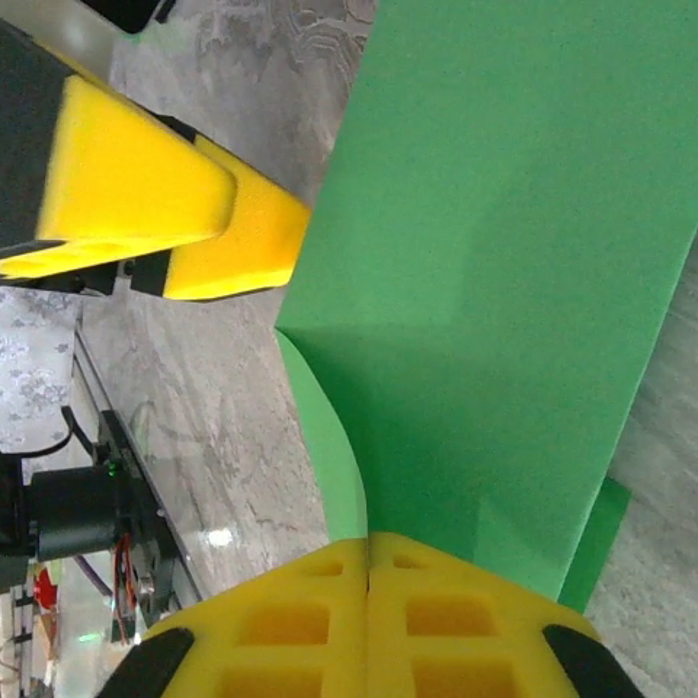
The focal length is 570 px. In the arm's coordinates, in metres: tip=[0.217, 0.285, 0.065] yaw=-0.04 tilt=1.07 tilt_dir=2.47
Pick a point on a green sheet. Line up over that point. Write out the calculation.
Green sheet: pixel (534, 262)
Where the gripper would land: (510, 535)
Error right in the picture ~ 0.009 m
Error up in the picture ~ 0.053 m
Picture right, in the arm's axes = (cos(yaw), sin(yaw)) = (cos(-0.04), sin(-0.04)) = (0.999, -0.040)
Picture up, in the arm's axes = (-sin(yaw), cos(yaw)) = (0.040, 0.999)
Move = error right * picture right + error up * picture up = 0.009 * (0.999, -0.040) + 0.053 * (0.040, 0.999) = (0.011, 0.053) m
Goal = tip + move = (0.217, 0.285) + (0.011, 0.053) = (0.228, 0.338) m
Distance to move = sqrt(0.011**2 + 0.053**2) = 0.054 m
Lined up before moving (within 0.02 m)? 0.054 >= 0.02, so no
